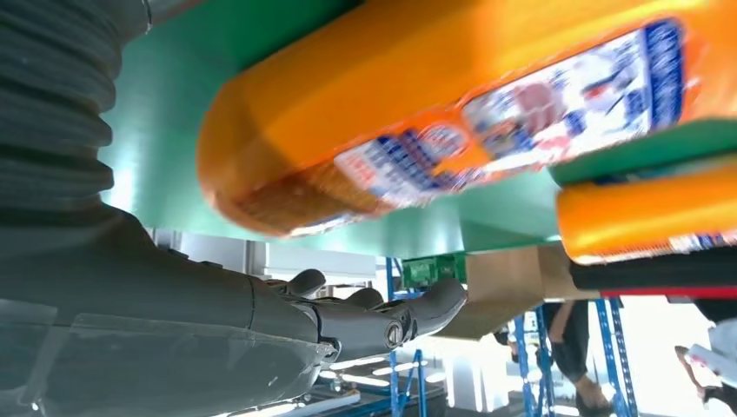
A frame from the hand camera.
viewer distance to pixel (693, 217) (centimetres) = 30.1
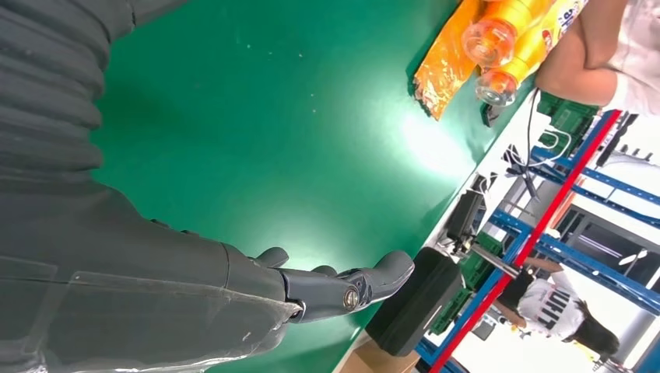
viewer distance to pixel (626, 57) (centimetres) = 69.6
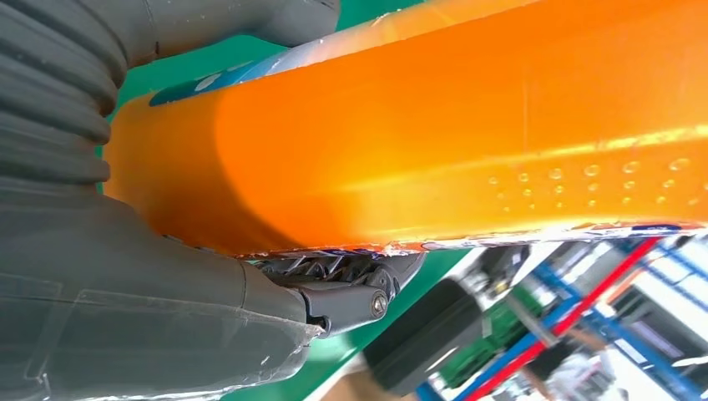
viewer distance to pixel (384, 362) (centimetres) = 71.2
